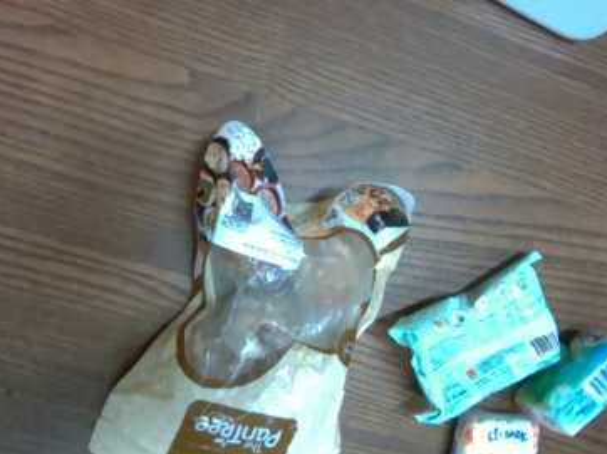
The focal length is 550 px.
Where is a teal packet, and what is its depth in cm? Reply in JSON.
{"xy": [480, 337], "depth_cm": 35.2}
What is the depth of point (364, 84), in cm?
35.3
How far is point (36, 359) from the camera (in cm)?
33.0
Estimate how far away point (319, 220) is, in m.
0.320
